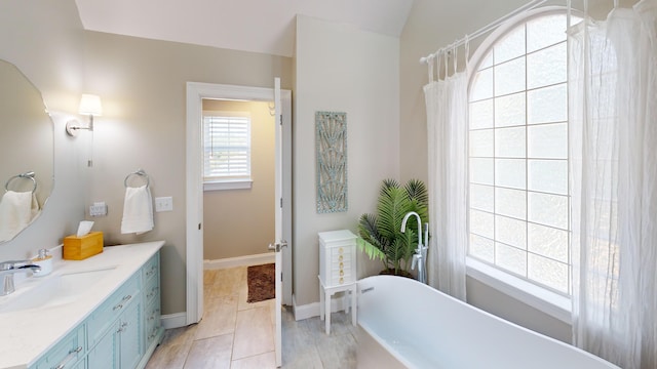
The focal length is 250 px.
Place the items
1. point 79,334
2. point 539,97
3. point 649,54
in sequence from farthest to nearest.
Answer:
point 539,97 → point 79,334 → point 649,54

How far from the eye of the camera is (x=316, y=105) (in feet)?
7.84

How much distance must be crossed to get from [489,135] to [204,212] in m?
3.42

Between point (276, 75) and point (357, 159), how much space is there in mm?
1180

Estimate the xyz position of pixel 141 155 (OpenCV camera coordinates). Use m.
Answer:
(-1.62, -0.25, 2.16)

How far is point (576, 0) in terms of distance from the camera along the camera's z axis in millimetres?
1250

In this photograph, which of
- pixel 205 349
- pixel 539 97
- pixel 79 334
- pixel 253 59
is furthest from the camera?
pixel 253 59

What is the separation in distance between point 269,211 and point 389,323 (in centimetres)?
235

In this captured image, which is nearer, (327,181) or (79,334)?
(79,334)

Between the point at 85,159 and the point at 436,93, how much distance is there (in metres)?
2.87

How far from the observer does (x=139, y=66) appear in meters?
2.14

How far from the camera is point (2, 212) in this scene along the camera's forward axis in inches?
54.0

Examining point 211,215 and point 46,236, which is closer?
point 46,236

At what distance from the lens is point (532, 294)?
145 cm

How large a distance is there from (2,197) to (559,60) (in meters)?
3.21

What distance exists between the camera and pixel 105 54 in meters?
2.06

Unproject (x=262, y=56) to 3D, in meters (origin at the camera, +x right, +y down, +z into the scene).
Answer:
(-0.65, -1.26, 2.46)

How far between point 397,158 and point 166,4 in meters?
2.46

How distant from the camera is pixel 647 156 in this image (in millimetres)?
985

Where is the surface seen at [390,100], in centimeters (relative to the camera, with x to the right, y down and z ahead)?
(65, -88, 262)

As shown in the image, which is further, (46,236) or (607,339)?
(46,236)

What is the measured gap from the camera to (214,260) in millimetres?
3510

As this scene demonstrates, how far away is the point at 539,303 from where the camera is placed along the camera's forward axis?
55.6 inches
